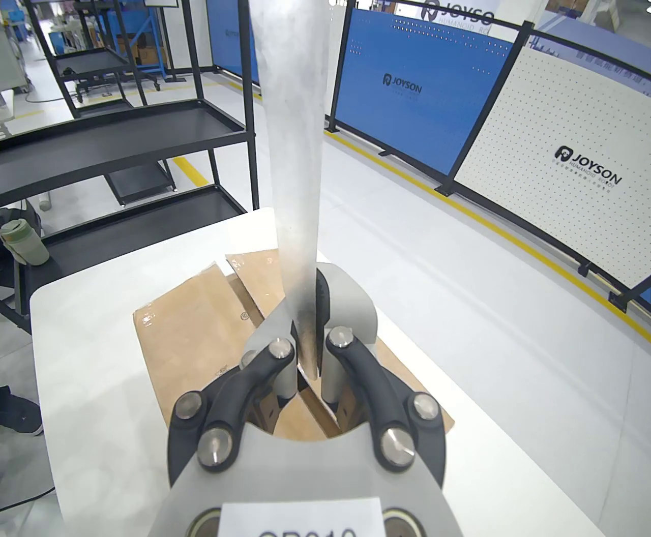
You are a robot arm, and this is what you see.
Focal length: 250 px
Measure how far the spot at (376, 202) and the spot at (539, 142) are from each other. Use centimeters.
About 115.3 centimeters.
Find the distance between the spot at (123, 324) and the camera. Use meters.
About 0.447 meters.
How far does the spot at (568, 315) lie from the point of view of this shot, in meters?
About 1.371 meters.
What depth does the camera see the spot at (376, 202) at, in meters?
About 1.892 meters.
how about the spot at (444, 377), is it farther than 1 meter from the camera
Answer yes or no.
No.
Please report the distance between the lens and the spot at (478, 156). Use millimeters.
About 1844 millimeters.
